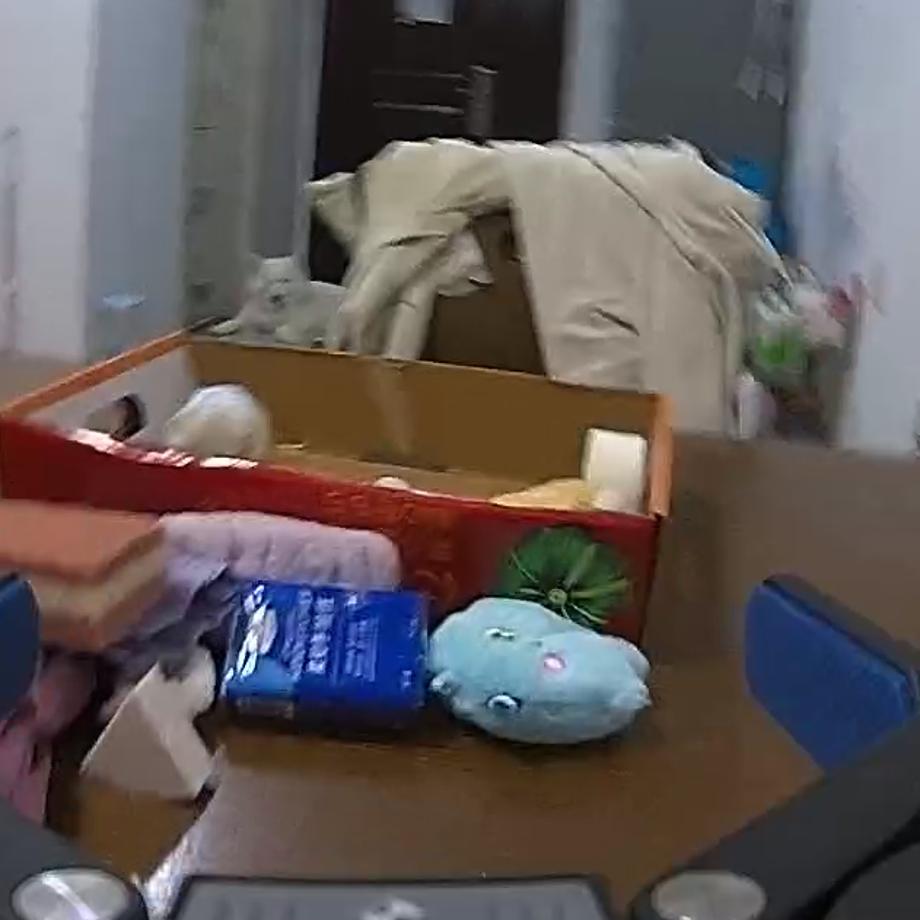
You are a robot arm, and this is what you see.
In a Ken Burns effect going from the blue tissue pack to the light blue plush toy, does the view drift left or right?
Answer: Right.
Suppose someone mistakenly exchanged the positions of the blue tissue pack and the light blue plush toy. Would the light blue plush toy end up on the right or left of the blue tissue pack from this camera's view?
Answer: Left.
